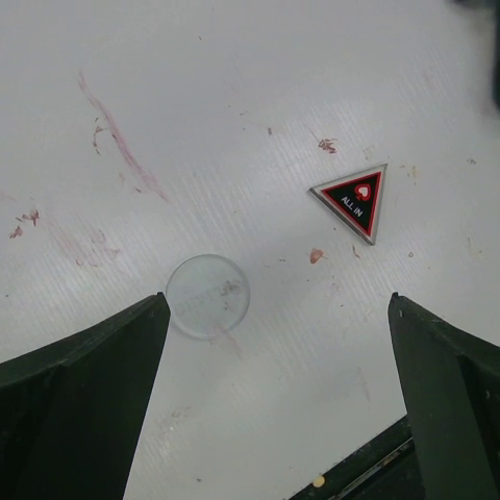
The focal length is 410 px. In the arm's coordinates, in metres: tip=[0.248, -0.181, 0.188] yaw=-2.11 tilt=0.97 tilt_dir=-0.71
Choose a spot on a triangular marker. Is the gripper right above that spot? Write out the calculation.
Triangular marker: pixel (350, 197)
Going straight down, the gripper lands at: (233, 296)
Error right in the picture ≈ 0.094 m
Error up in the picture ≈ 0.081 m
Picture right, in the arm's axes = (cos(yaw), sin(yaw)) = (cos(-2.11), sin(-2.11)) = (-0.513, -0.858)
Picture up, in the arm's axes = (-sin(yaw), cos(yaw)) = (0.858, -0.513)
Move = error right × picture right + error up × picture up = 0.094 × (-0.513, -0.858) + 0.081 × (0.858, -0.513) = (0.021, -0.122) m
Target = tip + move = (0.248, -0.181) + (0.021, -0.122) = (0.269, -0.303) m
Length of the move = √(0.021² + (-0.122)²) = 0.124 m
Lined up (within 0.02 m)? 0.124 ≥ 0.02, so no
